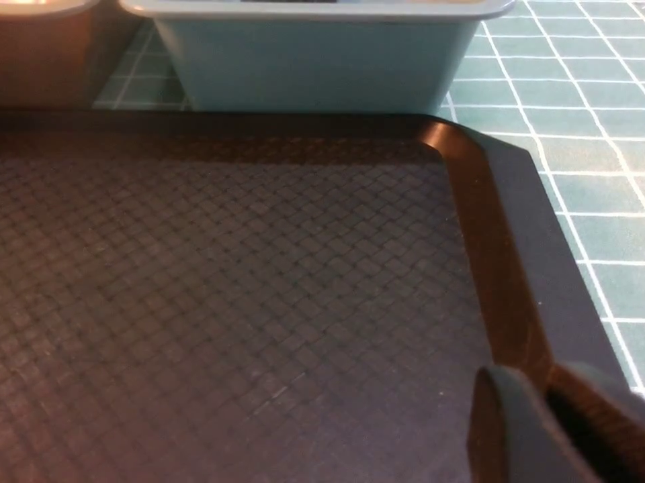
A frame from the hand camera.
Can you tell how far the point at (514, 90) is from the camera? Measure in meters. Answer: About 0.456 m from the camera.
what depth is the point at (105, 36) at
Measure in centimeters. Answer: It's 42.3 cm away.
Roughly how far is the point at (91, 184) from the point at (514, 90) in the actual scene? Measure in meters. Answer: Straight line: 0.305 m.
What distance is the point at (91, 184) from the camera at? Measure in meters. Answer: It's about 0.363 m away.
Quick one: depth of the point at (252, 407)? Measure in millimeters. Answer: Approximately 251 mm.
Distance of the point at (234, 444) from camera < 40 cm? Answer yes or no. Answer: yes
